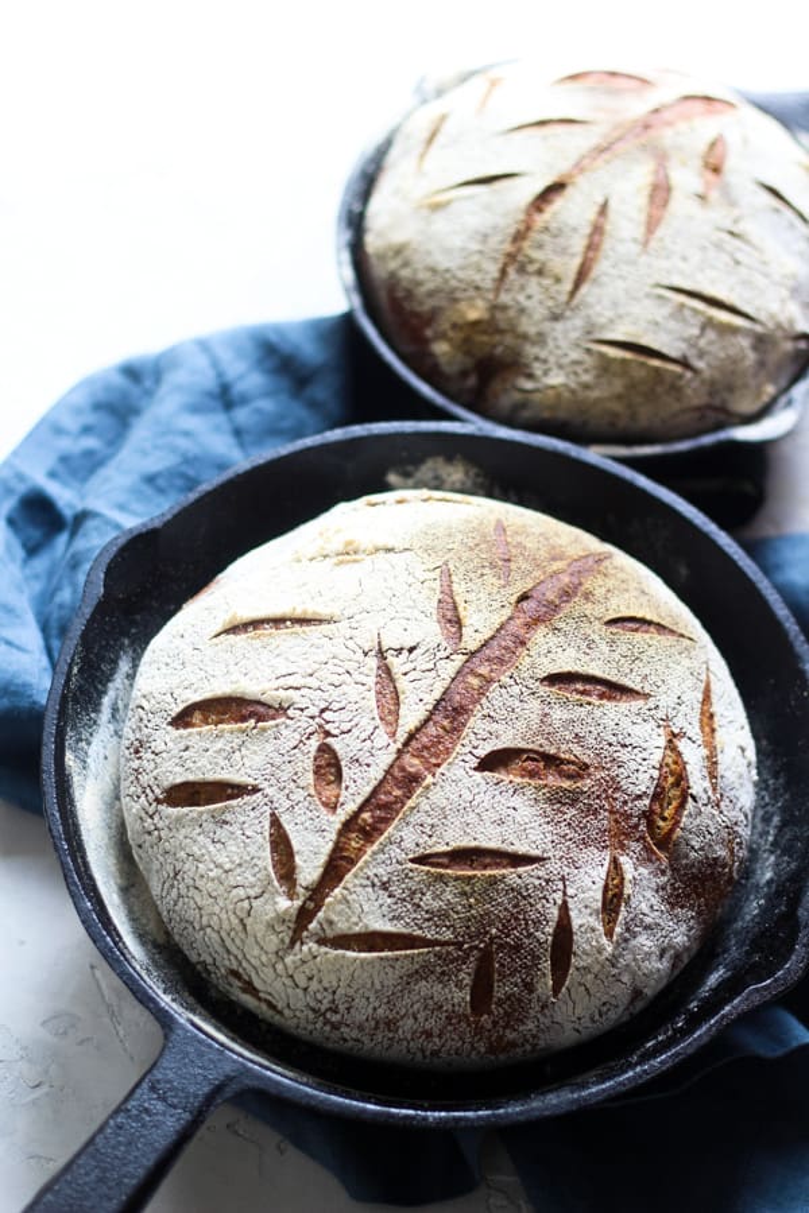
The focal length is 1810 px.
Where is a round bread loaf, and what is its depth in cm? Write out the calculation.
Position in the image: (440, 782)
Opposite edges: (127, 755), (747, 803)
Apparent size = sqrt((747 - 127)^2 + (803 - 755)^2) = 622 px
True size ≈ 20.5 cm
Distance from the camera = focal length * true size / apparent size = 1810 * 20.5 / 622 = 59.7 cm
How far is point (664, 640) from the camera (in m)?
0.629
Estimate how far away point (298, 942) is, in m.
0.581
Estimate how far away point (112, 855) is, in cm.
62.6
